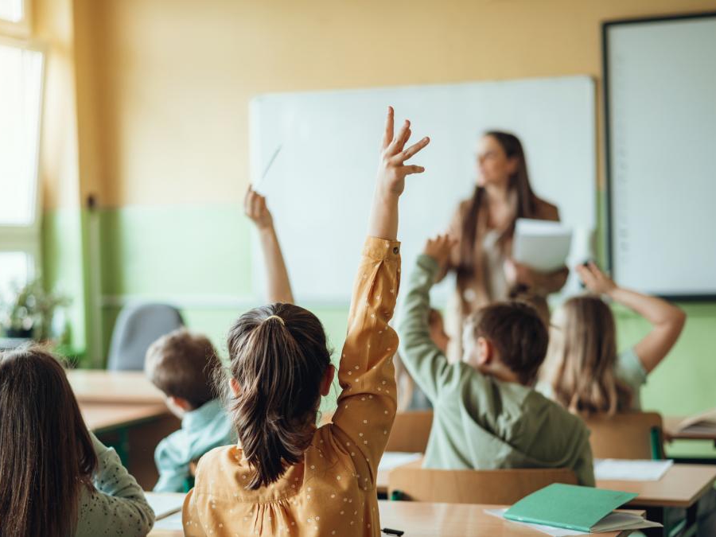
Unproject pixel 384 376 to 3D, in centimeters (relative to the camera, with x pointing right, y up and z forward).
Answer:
(4, -17, 161)

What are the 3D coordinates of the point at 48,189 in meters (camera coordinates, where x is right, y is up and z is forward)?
(-1.79, 0.45, 5.78)

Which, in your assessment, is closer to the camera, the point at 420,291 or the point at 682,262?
the point at 420,291

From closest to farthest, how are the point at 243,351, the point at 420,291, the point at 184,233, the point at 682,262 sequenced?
the point at 243,351 → the point at 420,291 → the point at 682,262 → the point at 184,233

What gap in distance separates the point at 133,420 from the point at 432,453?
5.40 feet

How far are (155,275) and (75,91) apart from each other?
113 cm

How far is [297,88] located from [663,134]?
1.88 meters

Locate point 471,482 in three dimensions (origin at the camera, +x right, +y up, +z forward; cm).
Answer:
(24, -46, 217)

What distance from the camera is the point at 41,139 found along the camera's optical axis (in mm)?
5723

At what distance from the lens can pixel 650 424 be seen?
295 cm

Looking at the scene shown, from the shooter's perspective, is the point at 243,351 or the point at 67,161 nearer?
the point at 243,351

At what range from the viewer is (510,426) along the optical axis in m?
2.26

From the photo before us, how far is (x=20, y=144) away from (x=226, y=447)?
4.45 meters

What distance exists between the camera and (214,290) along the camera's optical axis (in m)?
5.62

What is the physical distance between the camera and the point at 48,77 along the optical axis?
224 inches

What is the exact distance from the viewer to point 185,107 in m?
5.62

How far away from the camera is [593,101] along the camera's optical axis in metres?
4.85

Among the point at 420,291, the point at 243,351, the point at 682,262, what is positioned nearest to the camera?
the point at 243,351

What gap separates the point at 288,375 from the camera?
1.53 metres

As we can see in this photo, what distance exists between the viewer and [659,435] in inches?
115

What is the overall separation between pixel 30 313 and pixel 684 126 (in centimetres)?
340

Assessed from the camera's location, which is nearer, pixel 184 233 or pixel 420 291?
pixel 420 291

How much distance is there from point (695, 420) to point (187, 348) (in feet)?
5.74
